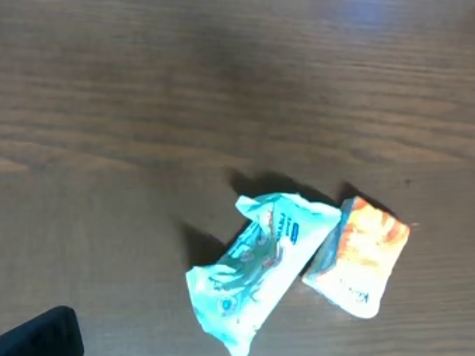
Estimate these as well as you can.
Q: If this photo were printed on thin paper and held up to a light, would the snack packet near (349, 272) look to the right or left of the teal packet near (237, 286) when seen from the front?
A: right
Q: Is there more horizontal room between the snack packet near (349, 272) and the left edge of the photo than between it and the right edge?
A: yes
